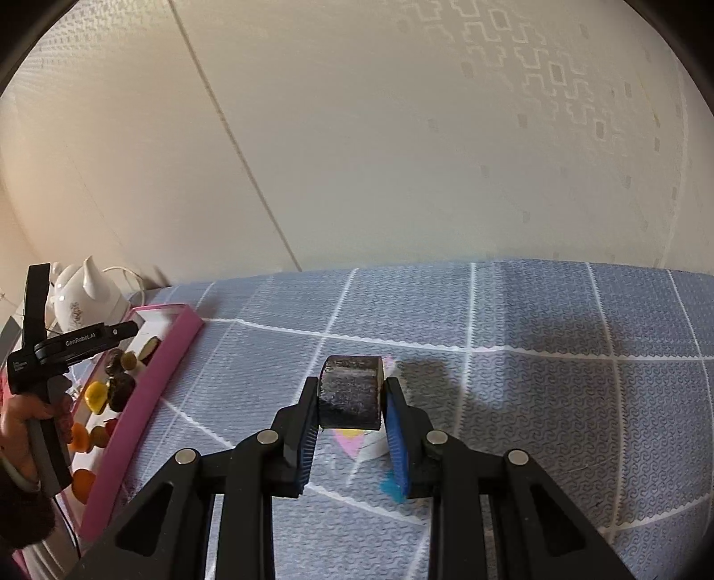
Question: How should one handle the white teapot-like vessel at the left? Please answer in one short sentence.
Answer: It should be lifted gently by its handle and kept upright, as it may be fragile or contain liquid.

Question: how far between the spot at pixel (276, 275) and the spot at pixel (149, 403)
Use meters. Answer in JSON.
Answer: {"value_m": 0.200}

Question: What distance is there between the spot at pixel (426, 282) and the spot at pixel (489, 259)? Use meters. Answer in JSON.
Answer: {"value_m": 0.061}

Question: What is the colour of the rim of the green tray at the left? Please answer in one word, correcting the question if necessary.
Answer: Pink

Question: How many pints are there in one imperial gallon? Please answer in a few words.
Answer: Eight pints

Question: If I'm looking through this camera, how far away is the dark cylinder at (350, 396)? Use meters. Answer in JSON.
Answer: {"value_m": 0.111}

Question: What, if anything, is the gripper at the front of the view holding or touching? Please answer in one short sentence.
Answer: The gripper is holding a short, dark object with a rough, shiny surface between its jaws.

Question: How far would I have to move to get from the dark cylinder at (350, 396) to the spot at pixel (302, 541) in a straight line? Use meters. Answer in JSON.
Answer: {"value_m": 0.096}

